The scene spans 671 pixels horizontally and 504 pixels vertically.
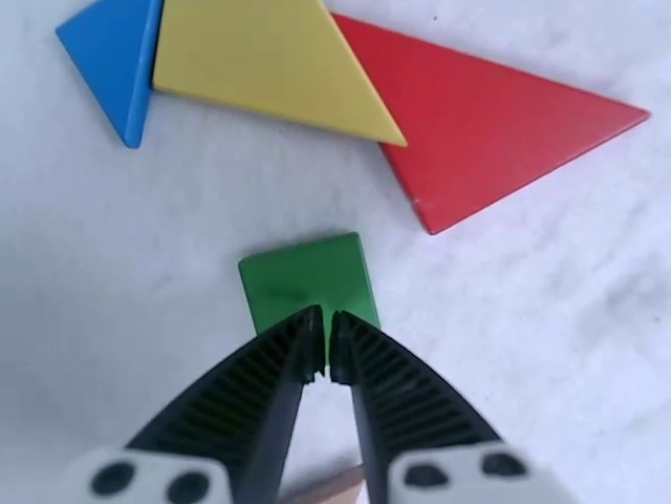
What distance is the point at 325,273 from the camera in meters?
0.135

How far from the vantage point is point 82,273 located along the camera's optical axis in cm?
13.5

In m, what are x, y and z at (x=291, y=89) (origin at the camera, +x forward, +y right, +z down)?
(0.122, -0.014, -0.042)

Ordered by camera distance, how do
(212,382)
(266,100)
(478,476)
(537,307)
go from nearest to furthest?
(478,476) < (212,382) < (266,100) < (537,307)

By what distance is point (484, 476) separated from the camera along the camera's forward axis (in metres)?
0.071

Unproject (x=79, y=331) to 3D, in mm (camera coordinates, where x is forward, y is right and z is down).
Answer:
(138, -77, 23)

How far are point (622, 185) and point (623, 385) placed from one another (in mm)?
62

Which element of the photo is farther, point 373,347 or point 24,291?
point 24,291

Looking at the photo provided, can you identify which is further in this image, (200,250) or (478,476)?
(200,250)

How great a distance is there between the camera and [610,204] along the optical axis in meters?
0.140

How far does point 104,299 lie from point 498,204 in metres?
0.118

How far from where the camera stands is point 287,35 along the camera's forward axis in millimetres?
119

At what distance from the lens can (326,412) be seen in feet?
0.478

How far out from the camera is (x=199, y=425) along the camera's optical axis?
3.33 inches

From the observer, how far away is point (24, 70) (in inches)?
4.99

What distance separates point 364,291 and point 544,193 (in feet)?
0.197

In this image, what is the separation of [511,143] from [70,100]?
12.0cm

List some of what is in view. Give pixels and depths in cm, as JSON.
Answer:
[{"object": "red triangle", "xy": [482, 120], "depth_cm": 12.7}, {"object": "green square", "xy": [306, 281], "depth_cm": 13.5}, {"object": "yellow triangle", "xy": [263, 63], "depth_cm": 12.0}, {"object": "blue triangle", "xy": [106, 58], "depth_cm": 12.1}]
